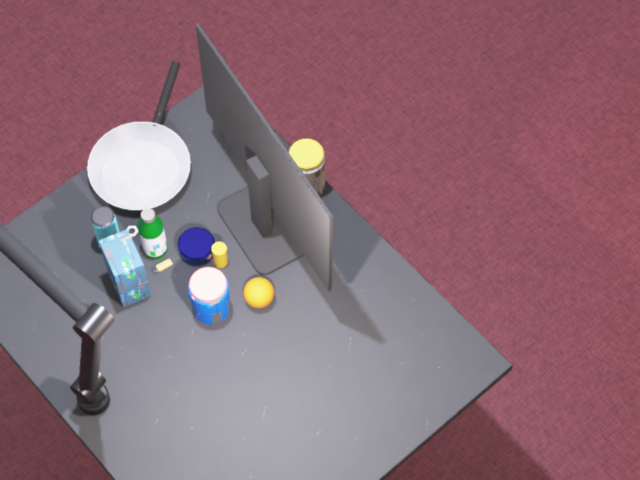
Input: Is the bottle located at x=152, y=235 small enough across to fit a 0.04 metres opening? Reply YES or NO.
Output: NO
Input: How far is the bottle located at x=152, y=235 located from the pan located at x=141, y=160? (Unit: meters) Roughly is fine.
Output: 0.3 metres
Input: depth from camera for the pan located at x=141, y=160
(Unit: meters) Roughly is fine.
Output: 3.4 metres
